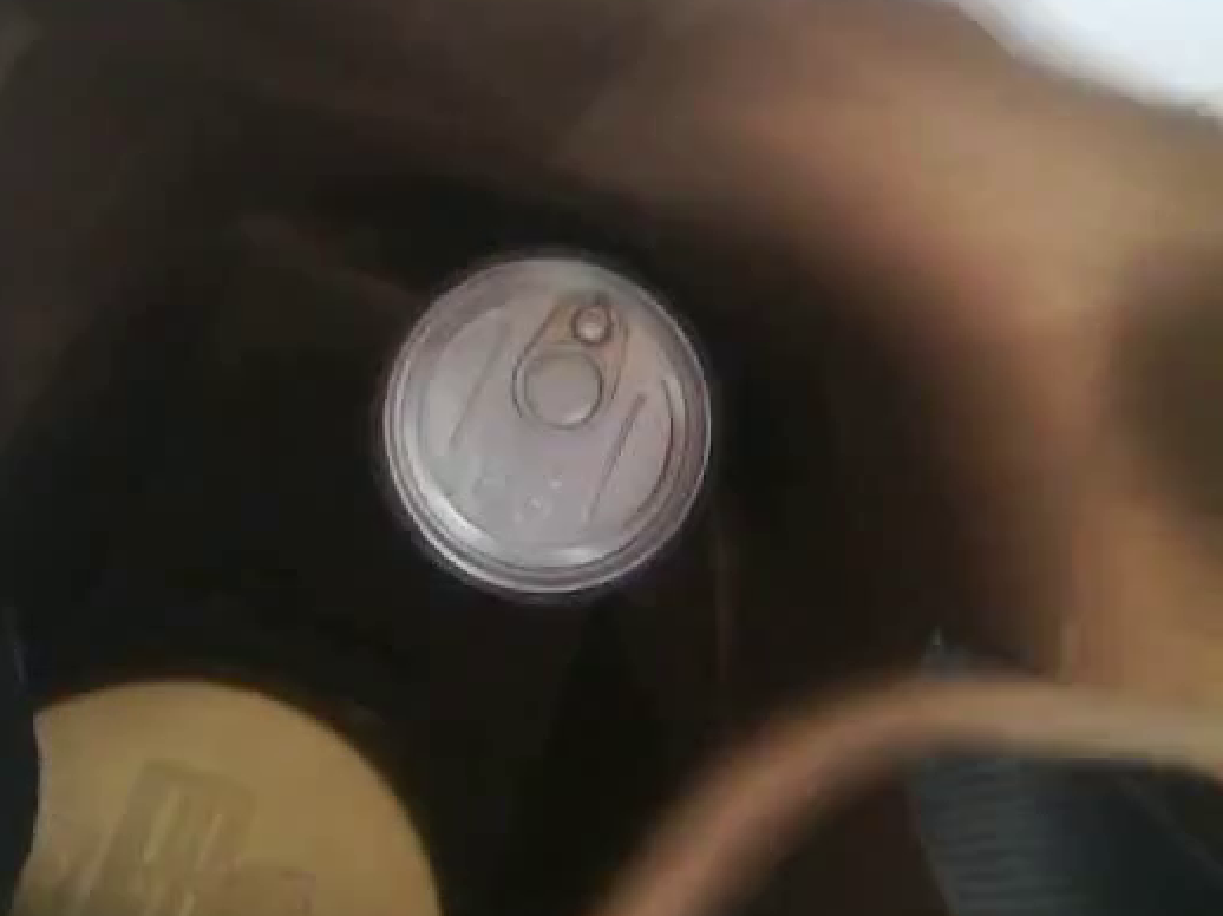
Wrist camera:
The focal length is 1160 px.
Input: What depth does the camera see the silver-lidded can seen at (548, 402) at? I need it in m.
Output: 0.241
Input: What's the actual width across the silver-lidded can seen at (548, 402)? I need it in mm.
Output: 68
